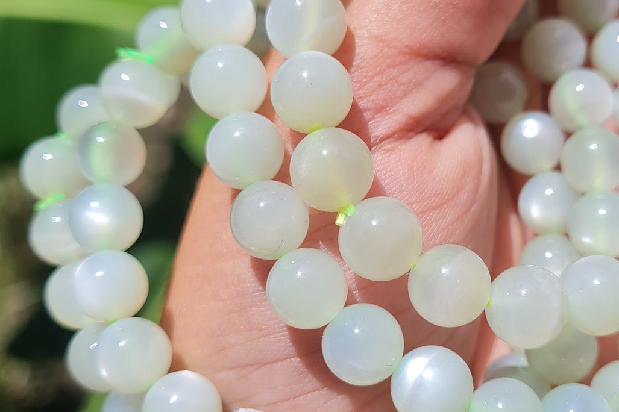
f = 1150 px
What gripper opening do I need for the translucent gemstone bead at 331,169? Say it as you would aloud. one centimetre
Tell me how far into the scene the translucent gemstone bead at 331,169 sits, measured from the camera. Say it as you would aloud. fourteen centimetres
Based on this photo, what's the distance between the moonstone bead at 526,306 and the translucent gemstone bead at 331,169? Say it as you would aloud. three centimetres
